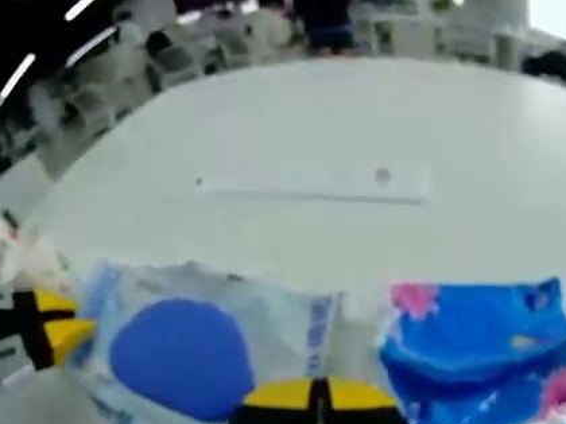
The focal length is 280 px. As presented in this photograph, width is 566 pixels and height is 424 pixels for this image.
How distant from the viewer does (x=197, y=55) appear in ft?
8.05

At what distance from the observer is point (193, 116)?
53.2cm

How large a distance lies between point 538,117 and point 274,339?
1.696 ft

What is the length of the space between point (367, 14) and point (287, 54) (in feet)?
2.82

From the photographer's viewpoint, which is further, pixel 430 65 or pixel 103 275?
pixel 430 65

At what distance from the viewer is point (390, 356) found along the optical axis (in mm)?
103

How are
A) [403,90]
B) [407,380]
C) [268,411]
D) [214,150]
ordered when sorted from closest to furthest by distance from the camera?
1. [268,411]
2. [407,380]
3. [214,150]
4. [403,90]

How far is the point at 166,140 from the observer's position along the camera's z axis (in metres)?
0.47

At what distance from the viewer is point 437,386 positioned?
0.327 feet

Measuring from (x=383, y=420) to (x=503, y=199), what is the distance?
23.0 centimetres

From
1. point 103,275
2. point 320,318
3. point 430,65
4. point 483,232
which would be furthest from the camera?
point 430,65

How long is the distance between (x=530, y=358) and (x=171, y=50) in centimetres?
297.2

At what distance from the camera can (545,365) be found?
0.08 m

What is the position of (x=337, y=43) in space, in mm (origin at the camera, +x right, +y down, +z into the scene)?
(403, -1417, 2057)

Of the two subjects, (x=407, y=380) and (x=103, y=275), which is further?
(x=103, y=275)

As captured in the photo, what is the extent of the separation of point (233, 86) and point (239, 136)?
32.7 centimetres

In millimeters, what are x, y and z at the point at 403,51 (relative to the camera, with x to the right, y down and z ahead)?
(1066, -1562, 2231)

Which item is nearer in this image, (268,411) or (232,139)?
(268,411)

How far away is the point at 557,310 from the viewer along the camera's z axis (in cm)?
10.5

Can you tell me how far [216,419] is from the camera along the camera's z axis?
0.12m

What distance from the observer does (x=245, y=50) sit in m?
2.06

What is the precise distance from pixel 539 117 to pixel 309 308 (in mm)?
496

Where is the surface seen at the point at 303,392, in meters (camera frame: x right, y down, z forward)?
(0.006, 0.063, 0.087)
